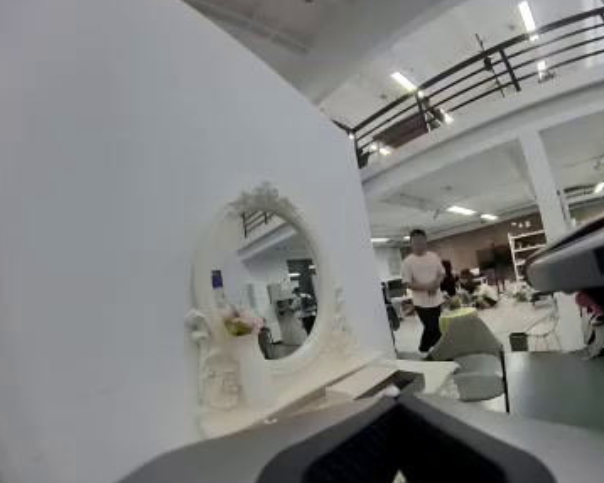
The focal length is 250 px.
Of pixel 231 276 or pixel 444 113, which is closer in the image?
pixel 231 276

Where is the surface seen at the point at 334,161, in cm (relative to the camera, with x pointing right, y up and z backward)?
(16.0, 42.7, -133.9)

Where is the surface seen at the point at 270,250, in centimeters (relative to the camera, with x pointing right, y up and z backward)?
(-12.2, -3.5, -102.4)

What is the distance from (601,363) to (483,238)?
4.263m

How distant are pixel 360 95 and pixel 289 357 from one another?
5.181 meters

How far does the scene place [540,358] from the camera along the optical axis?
1539 millimetres

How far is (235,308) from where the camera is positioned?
2.436 ft

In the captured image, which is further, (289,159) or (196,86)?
(289,159)

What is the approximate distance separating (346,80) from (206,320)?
428.0 centimetres

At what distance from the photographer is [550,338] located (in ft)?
5.765

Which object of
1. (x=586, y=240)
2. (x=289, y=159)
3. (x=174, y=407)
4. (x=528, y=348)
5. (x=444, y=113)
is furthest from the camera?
(x=444, y=113)

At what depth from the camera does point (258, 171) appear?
1029 mm

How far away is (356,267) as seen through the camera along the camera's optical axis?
1233 millimetres

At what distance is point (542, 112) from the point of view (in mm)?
1656

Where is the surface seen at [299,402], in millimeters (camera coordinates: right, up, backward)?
(-35, -516, -747)

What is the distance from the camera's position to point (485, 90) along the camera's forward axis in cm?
240.6

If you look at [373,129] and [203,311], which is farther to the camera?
[373,129]

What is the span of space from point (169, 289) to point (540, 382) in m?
2.421

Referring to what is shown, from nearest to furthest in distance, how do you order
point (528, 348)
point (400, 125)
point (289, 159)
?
point (289, 159) < point (528, 348) < point (400, 125)

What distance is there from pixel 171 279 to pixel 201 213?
22.9 centimetres

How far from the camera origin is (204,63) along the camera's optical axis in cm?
98.2

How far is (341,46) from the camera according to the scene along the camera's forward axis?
3.454 metres

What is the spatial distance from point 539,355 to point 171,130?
3190 millimetres
